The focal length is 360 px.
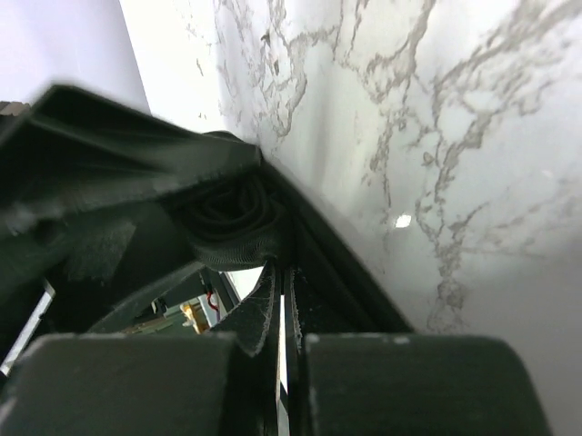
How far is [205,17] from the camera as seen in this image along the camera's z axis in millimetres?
158

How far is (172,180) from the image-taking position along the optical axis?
124mm

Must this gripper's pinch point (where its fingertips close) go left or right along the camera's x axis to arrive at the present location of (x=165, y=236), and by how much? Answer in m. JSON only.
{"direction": "left", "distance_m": 0.054}

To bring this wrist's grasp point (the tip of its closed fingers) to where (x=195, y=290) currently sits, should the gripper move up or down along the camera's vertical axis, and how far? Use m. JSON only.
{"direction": "down", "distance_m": 0.066}

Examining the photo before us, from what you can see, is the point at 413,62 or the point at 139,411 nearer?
the point at 139,411

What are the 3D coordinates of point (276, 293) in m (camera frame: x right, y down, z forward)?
(-0.004, 0.023, 0.107)

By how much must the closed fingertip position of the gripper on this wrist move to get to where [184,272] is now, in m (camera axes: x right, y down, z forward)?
(-0.044, 0.003, 0.007)

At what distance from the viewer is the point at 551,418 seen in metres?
0.060

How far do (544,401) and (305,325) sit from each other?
4.6cm

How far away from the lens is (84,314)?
0.137 m

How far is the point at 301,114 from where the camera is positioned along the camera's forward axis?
107mm

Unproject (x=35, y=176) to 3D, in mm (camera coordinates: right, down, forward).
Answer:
(-83, -14, 115)

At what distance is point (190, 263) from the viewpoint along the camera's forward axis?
0.513ft

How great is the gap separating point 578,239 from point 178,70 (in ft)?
0.852

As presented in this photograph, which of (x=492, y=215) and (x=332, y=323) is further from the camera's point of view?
(x=332, y=323)

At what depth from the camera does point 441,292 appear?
0.075 meters

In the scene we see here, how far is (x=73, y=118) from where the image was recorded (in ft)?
0.432

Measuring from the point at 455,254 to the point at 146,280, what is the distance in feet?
0.405

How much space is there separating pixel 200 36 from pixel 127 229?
0.101 meters

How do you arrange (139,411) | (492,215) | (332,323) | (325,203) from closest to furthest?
(139,411) < (492,215) < (332,323) < (325,203)

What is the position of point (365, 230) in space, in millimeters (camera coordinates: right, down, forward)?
(20, 3, 96)

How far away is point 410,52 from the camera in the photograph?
62 millimetres

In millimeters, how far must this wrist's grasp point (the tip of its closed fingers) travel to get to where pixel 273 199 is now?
31

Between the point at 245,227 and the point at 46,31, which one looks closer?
the point at 245,227

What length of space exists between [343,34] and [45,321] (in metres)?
0.145

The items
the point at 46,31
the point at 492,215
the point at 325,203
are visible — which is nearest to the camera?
the point at 492,215

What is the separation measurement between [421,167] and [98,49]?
1.908 feet
